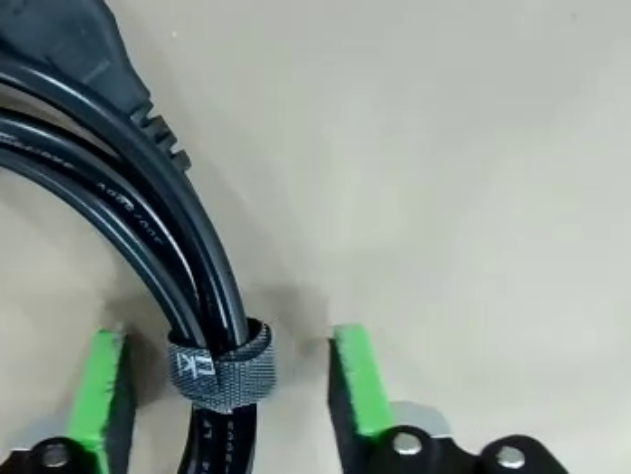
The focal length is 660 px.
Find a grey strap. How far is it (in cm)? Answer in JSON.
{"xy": [221, 369], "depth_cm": 12.7}
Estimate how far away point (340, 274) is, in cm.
15.8
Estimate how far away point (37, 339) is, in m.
0.150
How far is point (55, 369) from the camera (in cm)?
15.3
